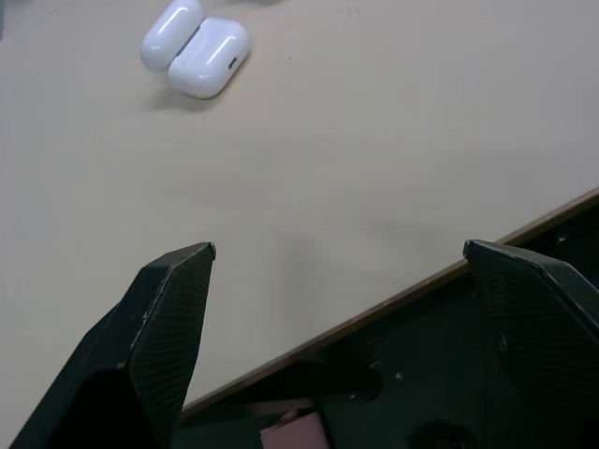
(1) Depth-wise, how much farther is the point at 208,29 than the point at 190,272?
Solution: approximately 13.7 cm
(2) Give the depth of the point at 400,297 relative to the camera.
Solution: approximately 13.8 cm
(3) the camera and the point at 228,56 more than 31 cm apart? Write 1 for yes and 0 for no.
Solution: 0
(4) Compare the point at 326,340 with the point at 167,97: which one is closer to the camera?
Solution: the point at 326,340
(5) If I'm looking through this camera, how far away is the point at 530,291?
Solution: approximately 7.2 cm
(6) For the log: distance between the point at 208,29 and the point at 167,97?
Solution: approximately 4.9 cm
